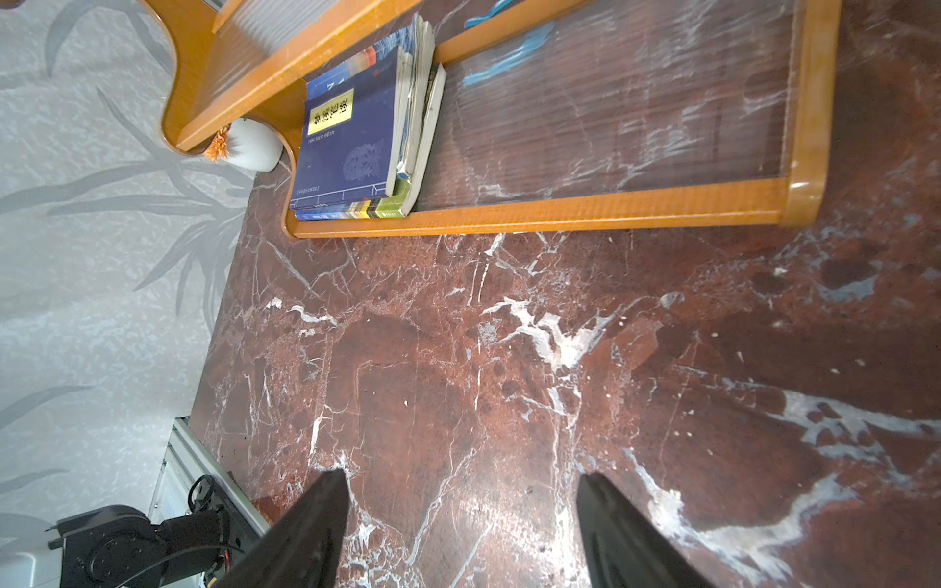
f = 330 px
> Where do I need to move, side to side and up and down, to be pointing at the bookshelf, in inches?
5.0 to the right / 3.4 up
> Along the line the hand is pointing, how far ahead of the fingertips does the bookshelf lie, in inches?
7.1
